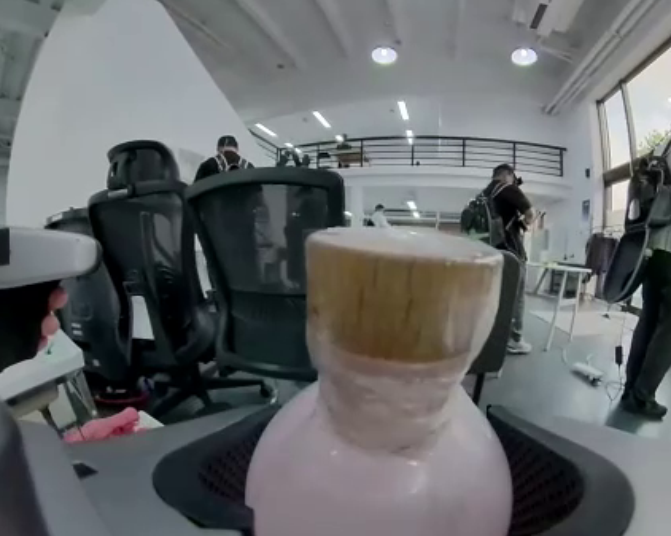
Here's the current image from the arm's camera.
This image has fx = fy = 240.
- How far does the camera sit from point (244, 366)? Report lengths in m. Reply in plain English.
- Depth: 0.73 metres.
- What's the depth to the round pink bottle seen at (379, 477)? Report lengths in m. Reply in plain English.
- It's about 0.05 metres away.
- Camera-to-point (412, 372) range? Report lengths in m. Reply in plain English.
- It's 0.05 metres away.
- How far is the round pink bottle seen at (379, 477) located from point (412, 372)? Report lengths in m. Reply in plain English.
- About 0.03 metres apart.
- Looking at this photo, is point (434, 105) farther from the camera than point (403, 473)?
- yes
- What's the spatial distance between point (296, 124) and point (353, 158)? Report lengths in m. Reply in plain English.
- Around 1.73 metres.
